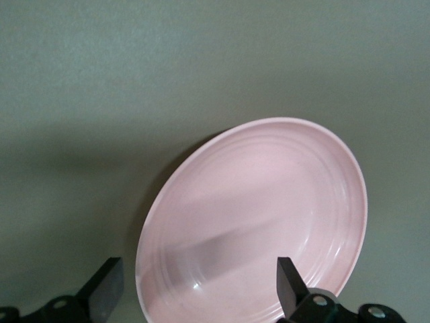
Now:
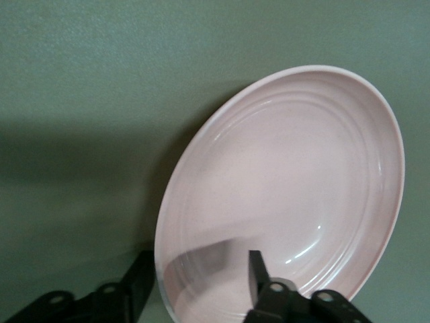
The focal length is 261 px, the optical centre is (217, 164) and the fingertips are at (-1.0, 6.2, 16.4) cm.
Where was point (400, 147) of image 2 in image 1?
[357, 169]
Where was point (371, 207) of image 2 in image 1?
[342, 219]
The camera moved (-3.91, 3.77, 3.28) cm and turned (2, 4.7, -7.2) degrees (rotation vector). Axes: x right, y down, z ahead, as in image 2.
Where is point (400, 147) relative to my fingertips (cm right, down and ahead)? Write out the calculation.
Match in image 1: (357, 169)
Lens distortion: small
Corrected for the turn = (357, 169) rotated by (-2, -4.7, 7.2) degrees = (329, 193)
Shift in x = 329 − 400 = -71 px
Pixels from centre = 329 − 217 = 112 px
Depth = (focal length × move right − pixels from centre × move ahead) ÷ shift = (261 × (-3.91) − 112 × 3.28) ÷ (-71) = (-1020.51 − 367.36) ÷ (-71) = -1387.87 ÷ (-71) = 19.5 cm
Right of the camera ≈ 13.8 cm
Down from the camera ≈ -1.3 cm
From the fingertips = (right, down, depth) − fingertips = (13.8, -1.3, 19.5) − (-1.0, 6.2, 16.4) = (14.8, -7.5, 3.1) cm
Between the fingers? no
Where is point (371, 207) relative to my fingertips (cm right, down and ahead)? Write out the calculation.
Match in image 1: (342, 219)
Lens distortion: small
Corrected for the turn = (342, 219) rotated by (-2, -4.7, 7.2) degrees = (310, 240)
Shift in x = 310 − 371 = -61 px
Pixels from centre = 310 − 217 = 93 px
Depth = (focal length × move right − pixels from centre × move ahead) ÷ shift = (261 × (-3.91) − 93 × 3.28) ÷ (-61) = (-1020.51 − 305.04) ÷ (-61) = -1325.55 ÷ (-61) = 21.7 cm
Right of the camera ≈ 13.0 cm
Down from the camera ≈ 3.6 cm
From the fingertips = (right, down, depth) − fingertips = (13.0, 3.6, 21.7) − (-1.0, 6.2, 16.4) = (14.0, -2.6, 5.3) cm
Between the fingers? no
